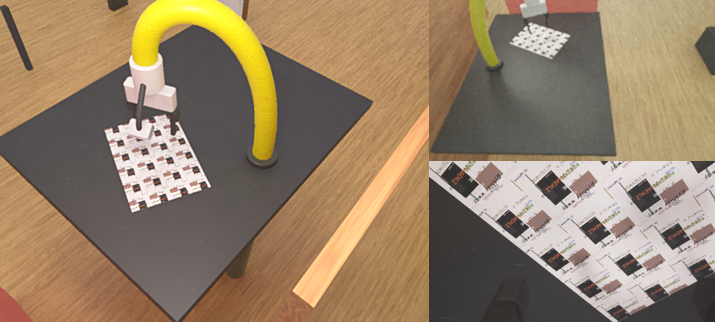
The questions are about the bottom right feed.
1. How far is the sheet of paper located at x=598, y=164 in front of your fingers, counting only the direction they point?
around 87 mm
